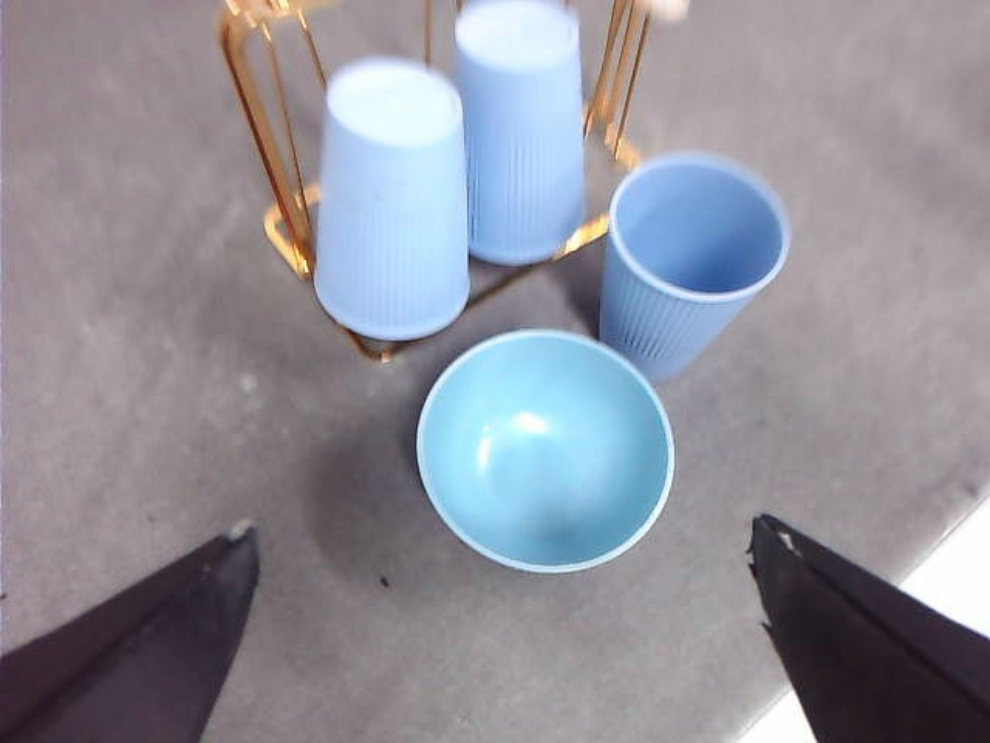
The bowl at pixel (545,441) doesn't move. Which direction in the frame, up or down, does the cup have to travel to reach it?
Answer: Down.
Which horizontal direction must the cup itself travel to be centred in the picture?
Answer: Left.
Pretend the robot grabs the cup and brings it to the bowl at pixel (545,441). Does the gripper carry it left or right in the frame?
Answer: Left.
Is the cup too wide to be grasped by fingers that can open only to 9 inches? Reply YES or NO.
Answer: NO.
